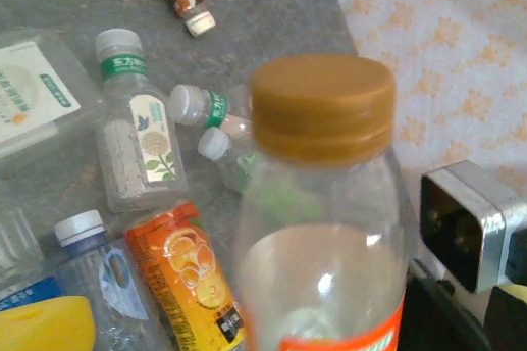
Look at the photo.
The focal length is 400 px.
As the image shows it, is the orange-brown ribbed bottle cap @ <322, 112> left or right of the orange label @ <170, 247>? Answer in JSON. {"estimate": "right"}
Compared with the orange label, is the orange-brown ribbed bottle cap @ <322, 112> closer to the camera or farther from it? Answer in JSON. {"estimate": "closer"}
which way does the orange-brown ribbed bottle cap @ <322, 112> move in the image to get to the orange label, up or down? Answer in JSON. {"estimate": "down"}
